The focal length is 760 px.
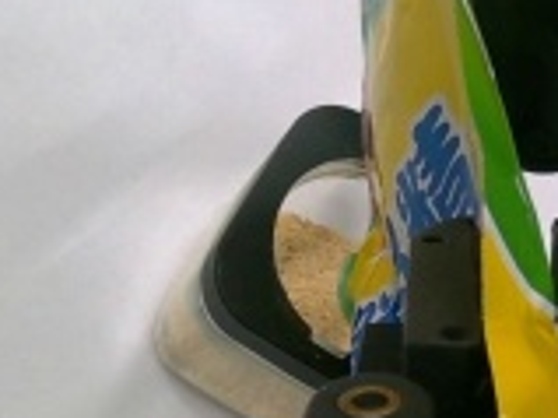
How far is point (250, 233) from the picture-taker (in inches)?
7.85

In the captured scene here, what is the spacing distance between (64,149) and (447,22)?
184 millimetres

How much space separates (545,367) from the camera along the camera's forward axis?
0.081 meters

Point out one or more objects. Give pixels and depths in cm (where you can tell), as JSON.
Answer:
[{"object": "small white tub", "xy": [293, 265]}, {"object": "bag", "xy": [419, 117], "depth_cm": 13.3}]

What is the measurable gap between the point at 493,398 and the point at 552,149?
15.0 cm

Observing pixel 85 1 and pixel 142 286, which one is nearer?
pixel 142 286

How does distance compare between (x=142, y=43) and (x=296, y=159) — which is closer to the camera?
(x=296, y=159)

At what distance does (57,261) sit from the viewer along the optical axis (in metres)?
0.263

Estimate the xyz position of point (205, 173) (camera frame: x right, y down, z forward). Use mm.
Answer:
(-25, -12, 292)

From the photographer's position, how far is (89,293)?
0.861 ft

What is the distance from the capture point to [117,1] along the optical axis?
11.98 inches

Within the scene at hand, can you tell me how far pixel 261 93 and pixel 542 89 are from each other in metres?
0.135

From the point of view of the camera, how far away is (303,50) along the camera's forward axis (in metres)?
0.325

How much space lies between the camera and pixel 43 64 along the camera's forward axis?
0.939ft

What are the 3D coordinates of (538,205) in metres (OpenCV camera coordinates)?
(0.121, -0.002, 0.340)

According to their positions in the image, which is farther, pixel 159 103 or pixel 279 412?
pixel 159 103

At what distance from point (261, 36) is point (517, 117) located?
0.138 m

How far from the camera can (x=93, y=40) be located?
0.295 m
